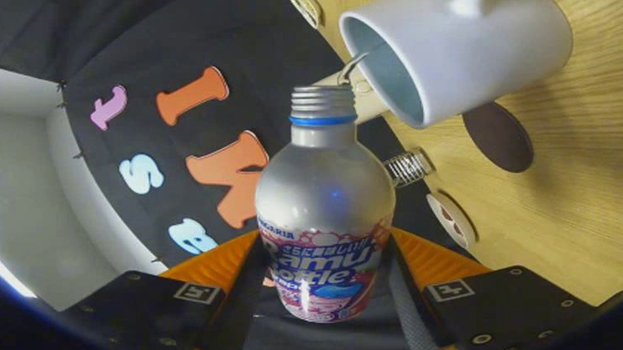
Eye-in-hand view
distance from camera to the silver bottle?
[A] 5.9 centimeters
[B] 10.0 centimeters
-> [B] 10.0 centimeters
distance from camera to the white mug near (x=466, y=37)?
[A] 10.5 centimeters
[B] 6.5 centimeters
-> [B] 6.5 centimeters
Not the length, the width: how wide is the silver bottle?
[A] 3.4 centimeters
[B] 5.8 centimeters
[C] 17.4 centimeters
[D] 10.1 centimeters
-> [B] 5.8 centimeters
